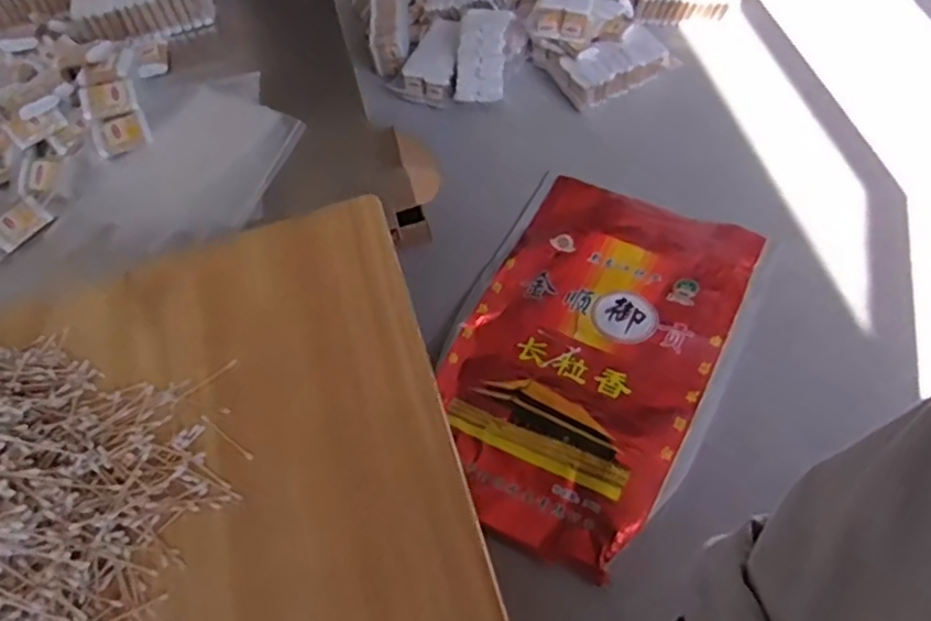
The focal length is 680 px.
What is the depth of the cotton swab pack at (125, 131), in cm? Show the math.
Endpoints: (93, 143), (148, 126)
Physical span ≈ 7.9 cm
Span in the image = √((148 − 93)² + (143 − 126)²) = 58 px
Depth = focal length × physical span / span in the image = 680 × 7.9 / 58 = 92.6 cm
